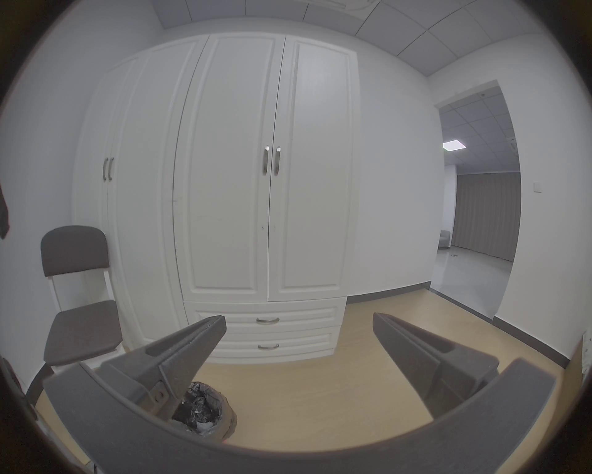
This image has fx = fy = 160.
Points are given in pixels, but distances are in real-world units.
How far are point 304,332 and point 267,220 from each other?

Around 606 mm.

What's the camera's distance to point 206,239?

Around 591 mm.

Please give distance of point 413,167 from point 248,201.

Around 1690 mm.

